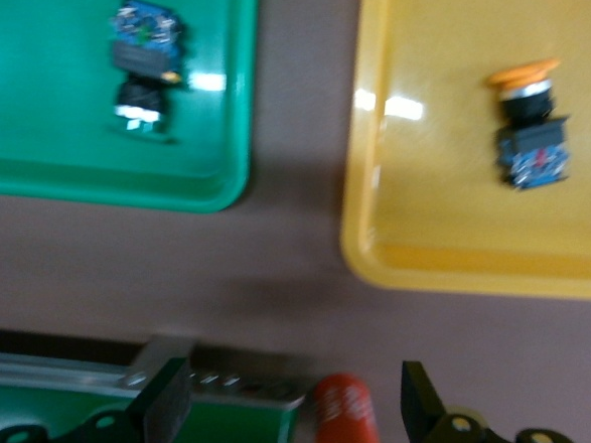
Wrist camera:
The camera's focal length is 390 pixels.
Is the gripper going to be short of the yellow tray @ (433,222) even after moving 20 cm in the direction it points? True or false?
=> false
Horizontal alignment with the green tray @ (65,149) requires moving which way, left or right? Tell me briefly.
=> Left, judging by the image.
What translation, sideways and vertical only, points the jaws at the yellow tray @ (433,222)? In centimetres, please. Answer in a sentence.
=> Move 9.3 cm right and 5.2 cm up to align with the yellow tray @ (433,222).
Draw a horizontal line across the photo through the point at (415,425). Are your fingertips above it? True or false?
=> True.
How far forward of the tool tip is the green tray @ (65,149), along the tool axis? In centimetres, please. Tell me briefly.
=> 11.8 cm more.
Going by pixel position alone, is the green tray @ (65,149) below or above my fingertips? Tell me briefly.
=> In the picture, the green tray @ (65,149) is above the fingertips.
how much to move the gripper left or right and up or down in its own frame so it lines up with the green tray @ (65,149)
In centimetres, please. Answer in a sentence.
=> To line the gripper up with the green tray @ (65,149) in its own frame, it should move 16.7 cm left and 10.4 cm up.
